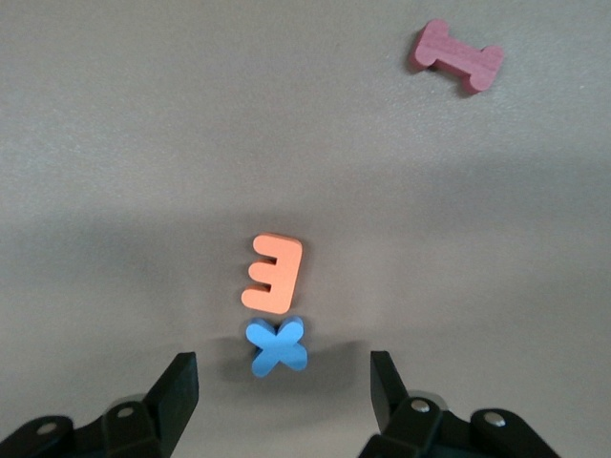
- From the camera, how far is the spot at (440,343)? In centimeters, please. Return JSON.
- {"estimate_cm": 16.5}
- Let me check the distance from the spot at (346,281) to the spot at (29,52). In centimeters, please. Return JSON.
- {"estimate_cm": 16.0}
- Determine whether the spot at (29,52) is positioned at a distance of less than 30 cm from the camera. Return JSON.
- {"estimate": true}
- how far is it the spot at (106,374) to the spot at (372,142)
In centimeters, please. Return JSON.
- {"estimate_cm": 15.7}
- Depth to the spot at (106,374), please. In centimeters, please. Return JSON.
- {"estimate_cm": 16.7}
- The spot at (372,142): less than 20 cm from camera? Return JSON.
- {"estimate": true}
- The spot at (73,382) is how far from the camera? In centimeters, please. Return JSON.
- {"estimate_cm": 16.8}
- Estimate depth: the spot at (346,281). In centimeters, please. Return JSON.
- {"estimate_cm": 16.1}
